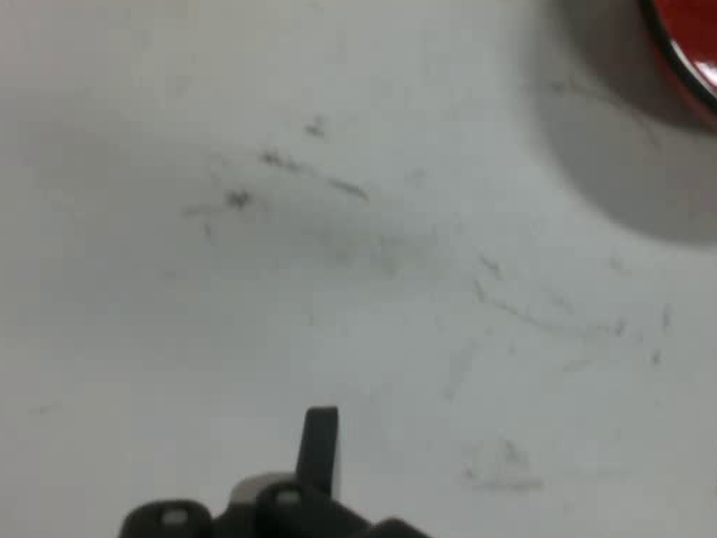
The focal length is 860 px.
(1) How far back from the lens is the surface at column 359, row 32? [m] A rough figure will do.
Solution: Looks like 0.38 m.
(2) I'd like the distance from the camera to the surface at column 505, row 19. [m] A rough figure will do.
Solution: 0.39 m, roughly.
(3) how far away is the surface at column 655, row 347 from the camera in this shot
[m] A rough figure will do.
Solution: About 0.37 m from the camera.
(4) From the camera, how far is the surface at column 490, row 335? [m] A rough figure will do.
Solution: About 0.36 m from the camera.
